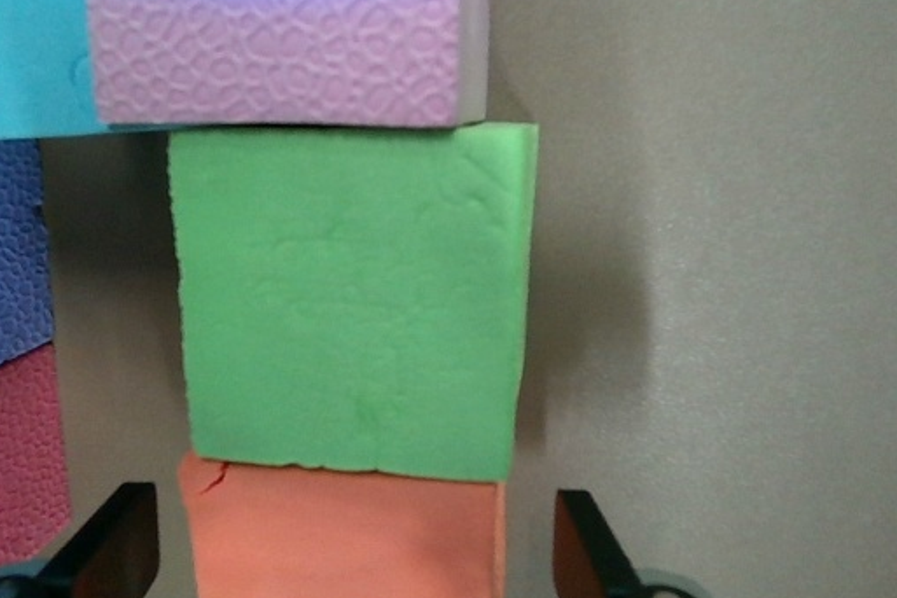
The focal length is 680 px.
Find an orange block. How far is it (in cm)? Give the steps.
Position in the image: (350, 576)
Endpoints: (196, 566), (502, 566)
Size in the image = 502 − 196 = 306 px
True size ≈ 5.9 cm
Depth = focal length × true size / size in the image = 680 × 5.9 / 306 = 13.1 cm
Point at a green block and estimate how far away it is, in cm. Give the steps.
Position in the image: (354, 259)
Endpoints: (180, 301), (525, 301)
Size in the image = 525 − 180 = 345 px
True size ≈ 6.0 cm
Depth = focal length × true size / size in the image = 680 × 6.0 / 345 = 11.8 cm
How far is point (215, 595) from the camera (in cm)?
13.3
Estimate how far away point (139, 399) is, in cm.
19.4
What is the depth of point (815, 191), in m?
0.150
